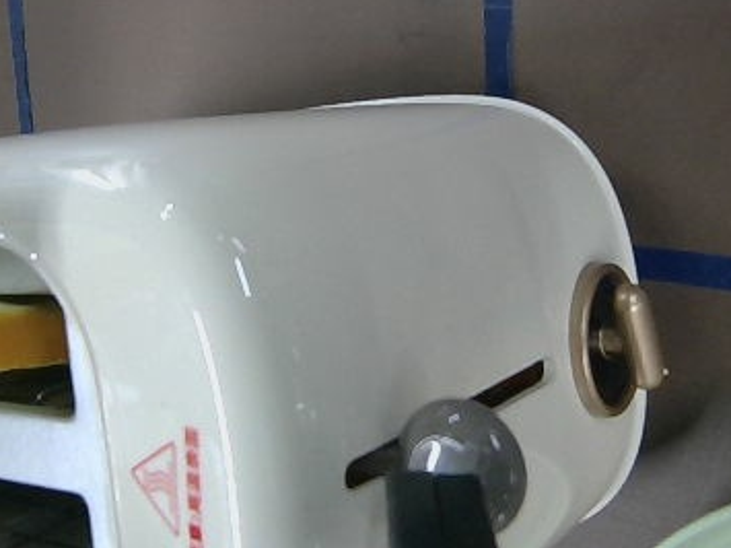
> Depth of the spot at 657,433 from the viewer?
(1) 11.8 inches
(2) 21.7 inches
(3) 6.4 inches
1
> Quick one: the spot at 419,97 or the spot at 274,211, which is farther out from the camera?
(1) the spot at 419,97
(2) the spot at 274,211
1
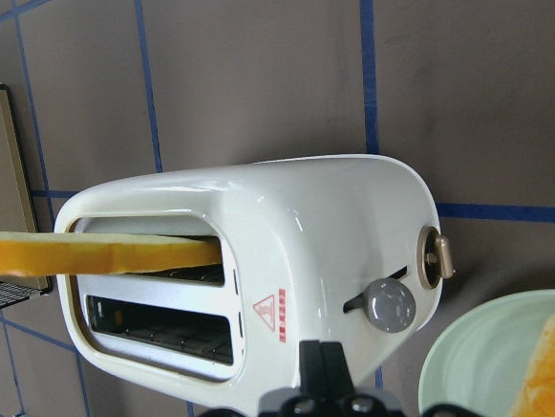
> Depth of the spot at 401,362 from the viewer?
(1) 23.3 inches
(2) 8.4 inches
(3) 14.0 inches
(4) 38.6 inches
3
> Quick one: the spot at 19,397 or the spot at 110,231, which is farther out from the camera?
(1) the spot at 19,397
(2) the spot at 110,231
1
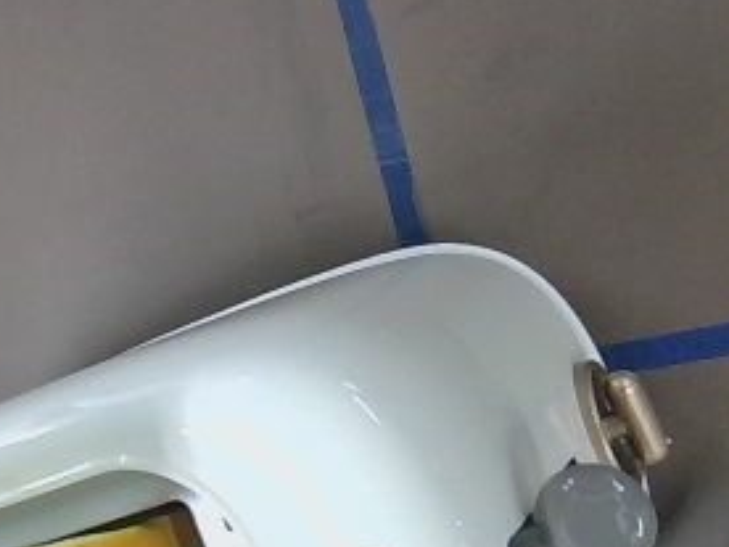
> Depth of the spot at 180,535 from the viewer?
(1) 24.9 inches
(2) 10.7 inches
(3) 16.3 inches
2
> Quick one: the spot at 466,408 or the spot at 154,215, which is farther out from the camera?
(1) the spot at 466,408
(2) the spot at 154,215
2
